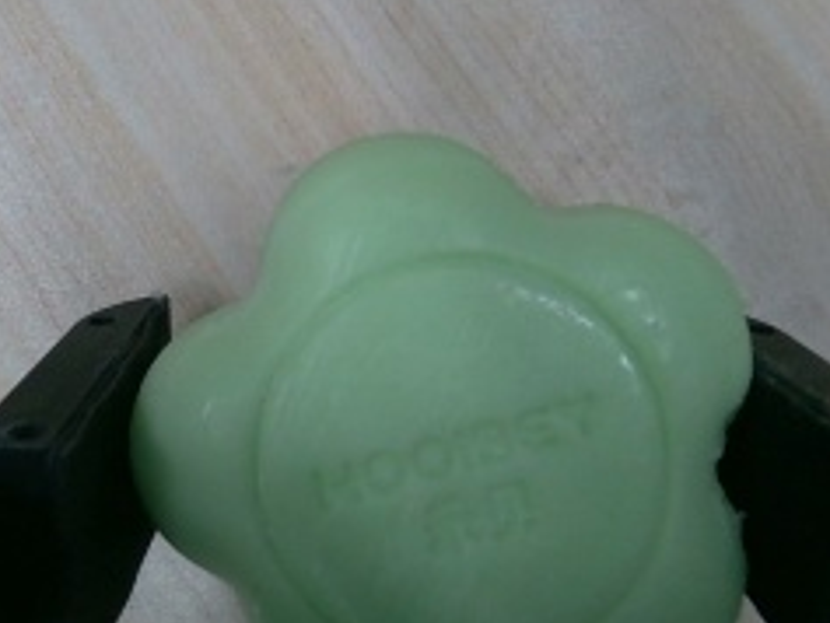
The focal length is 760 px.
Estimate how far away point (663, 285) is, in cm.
7.1
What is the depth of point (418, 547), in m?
0.068
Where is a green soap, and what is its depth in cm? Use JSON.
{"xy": [429, 428], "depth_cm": 6.7}
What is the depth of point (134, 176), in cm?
10.8
